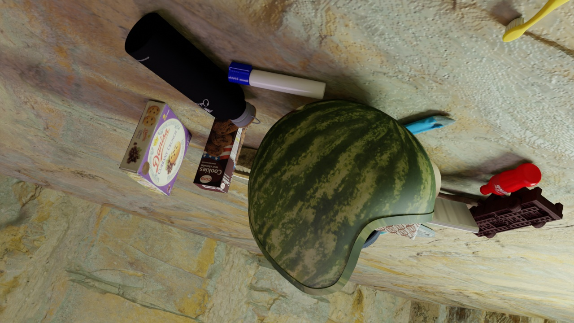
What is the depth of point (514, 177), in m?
0.656
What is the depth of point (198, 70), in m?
0.554
